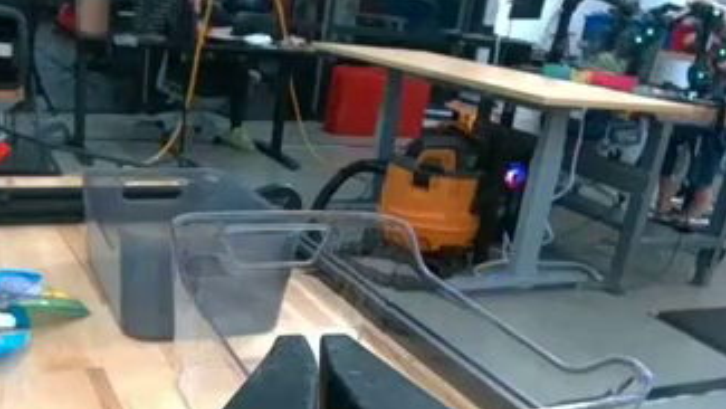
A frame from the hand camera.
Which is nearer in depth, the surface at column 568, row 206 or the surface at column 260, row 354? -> The surface at column 260, row 354.
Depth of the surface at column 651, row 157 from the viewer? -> 3.16m.
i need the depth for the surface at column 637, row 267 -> 3.58m.
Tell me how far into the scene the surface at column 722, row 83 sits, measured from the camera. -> 3.42m.
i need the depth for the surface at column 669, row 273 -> 3.54m.
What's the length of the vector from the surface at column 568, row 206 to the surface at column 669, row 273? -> 0.55m.
